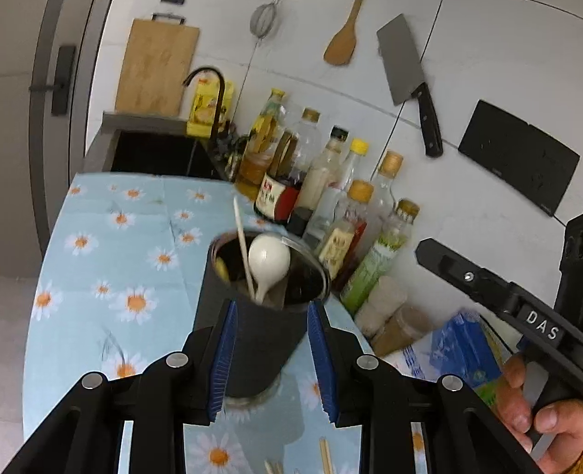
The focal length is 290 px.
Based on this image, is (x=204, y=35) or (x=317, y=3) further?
(x=204, y=35)

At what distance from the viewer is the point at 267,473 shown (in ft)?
0.690

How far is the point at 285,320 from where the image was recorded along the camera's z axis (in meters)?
0.200

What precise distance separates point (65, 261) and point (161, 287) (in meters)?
0.159

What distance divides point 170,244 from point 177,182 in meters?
0.245

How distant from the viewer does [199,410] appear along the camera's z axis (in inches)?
2.43

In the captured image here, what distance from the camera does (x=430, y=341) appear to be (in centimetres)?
33.0

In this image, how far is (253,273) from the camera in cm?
26.0

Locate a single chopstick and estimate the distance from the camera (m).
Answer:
(244, 247), 0.257 m

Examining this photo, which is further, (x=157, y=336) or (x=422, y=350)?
(x=422, y=350)

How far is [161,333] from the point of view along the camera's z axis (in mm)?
309

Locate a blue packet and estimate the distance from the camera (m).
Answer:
(458, 352), 0.301 m

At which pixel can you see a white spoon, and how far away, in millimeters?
(269, 259), 265 millimeters

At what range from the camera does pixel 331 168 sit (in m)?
0.522

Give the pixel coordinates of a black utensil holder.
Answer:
[261, 325]

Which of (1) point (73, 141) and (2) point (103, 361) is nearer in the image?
(2) point (103, 361)

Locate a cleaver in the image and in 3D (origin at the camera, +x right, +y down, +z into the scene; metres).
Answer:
(410,76), at (0.205, -0.269, 0.398)

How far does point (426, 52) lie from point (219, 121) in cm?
79.8

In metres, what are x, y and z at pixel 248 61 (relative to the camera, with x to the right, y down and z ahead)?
(-0.163, -0.696, 0.969)

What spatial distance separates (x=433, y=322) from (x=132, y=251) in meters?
0.482

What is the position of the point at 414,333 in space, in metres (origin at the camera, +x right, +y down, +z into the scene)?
(0.168, 0.130, 0.349)

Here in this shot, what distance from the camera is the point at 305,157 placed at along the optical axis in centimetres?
56.7
